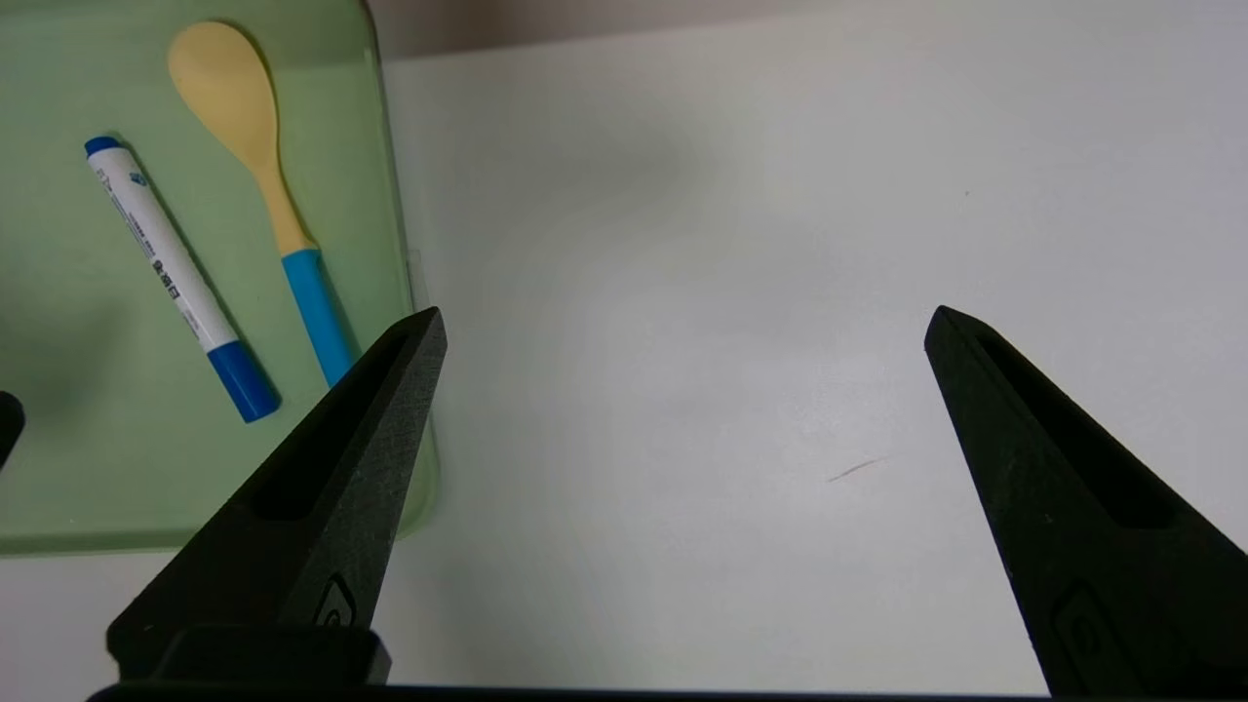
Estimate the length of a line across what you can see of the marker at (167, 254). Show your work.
Physical span ≈ 14.5 cm
Edges: (96, 136), (264, 414)
Span in the image = √((264 - 96)² + (414 - 136)²) = 325 px
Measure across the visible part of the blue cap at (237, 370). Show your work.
Physical span ≈ 3.8 cm
Edges: (223, 345), (264, 415)
Span in the image = √((264 - 223)² + (415 - 345)²) = 81 px
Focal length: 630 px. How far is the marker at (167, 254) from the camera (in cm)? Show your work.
Depth = focal length · physical span / span in the image = 630 · 14.5 / 325 = 28.1 cm
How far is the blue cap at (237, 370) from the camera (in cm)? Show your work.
Depth = focal length · physical span / span in the image = 630 · 3.8 / 81 = 29.6 cm
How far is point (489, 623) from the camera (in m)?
0.328
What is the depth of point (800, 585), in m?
0.310
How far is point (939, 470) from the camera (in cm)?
29.4
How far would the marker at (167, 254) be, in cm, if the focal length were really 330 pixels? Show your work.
Depth = focal length · physical span / span in the image = 330 · 14.5 / 325 = 14.7 cm
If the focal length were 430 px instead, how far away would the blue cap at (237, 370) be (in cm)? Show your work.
Depth = focal length · physical span / span in the image = 430 · 3.8 / 81 = 20.2 cm
